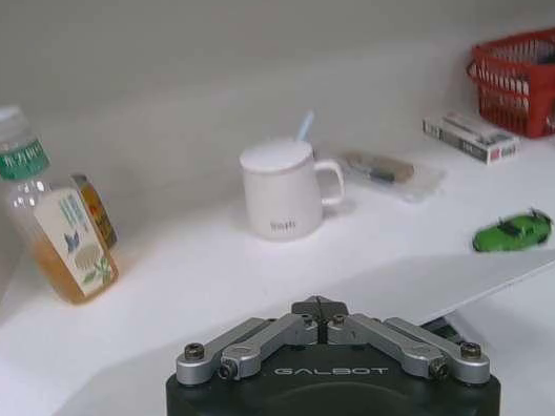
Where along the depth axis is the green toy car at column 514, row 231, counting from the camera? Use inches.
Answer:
The green toy car at column 514, row 231 sits about 16 inches away.
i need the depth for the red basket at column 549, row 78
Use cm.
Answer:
That's 54 centimeters.
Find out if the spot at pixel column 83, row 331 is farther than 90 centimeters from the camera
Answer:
Nope
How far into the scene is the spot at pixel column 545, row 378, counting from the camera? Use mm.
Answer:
The spot at pixel column 545, row 378 sits about 299 millimeters away.
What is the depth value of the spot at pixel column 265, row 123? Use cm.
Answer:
That's 65 centimeters.
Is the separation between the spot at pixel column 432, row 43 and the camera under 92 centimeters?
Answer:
Yep
